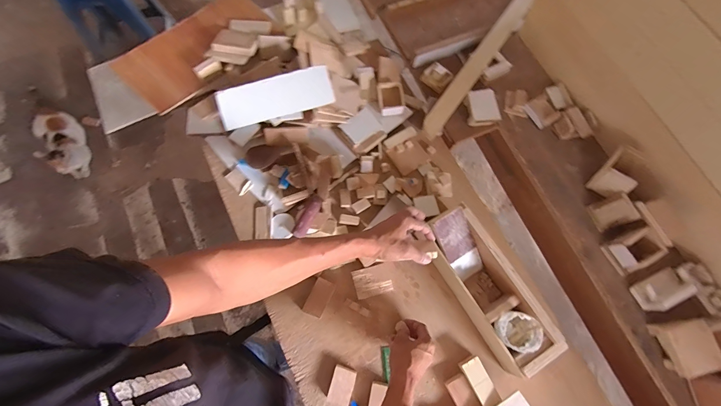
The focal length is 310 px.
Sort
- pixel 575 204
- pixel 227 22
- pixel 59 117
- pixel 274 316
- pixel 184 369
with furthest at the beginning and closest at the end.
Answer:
pixel 59 117
pixel 227 22
pixel 575 204
pixel 274 316
pixel 184 369

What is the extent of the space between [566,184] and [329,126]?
569 mm

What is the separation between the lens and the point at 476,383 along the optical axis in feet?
1.92

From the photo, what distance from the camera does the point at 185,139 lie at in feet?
4.97

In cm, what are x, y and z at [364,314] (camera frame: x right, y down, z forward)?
(0.8, 22.8, 64.2)

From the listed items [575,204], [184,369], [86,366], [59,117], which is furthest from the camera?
[59,117]

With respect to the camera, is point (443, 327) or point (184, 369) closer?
point (184, 369)

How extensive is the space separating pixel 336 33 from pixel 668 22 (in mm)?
688

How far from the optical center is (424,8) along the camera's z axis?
0.81 meters

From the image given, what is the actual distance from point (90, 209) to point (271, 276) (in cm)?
150.0

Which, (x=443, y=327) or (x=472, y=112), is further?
(x=472, y=112)

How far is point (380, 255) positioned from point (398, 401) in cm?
21.4

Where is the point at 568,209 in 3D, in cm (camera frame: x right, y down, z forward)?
(47.0, 1.5, 71.0)

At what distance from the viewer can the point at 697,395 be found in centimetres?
59.7

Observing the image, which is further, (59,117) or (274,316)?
(59,117)

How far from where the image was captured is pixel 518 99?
2.529 ft

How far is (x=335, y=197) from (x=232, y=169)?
0.796 feet

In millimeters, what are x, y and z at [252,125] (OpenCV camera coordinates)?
(-240, -172, 697)

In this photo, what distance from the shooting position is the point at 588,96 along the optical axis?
2.376 feet

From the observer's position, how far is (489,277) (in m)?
0.67

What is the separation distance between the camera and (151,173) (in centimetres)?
151.1

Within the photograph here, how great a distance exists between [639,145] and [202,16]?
1.06 metres

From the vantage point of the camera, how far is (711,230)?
25.14 inches
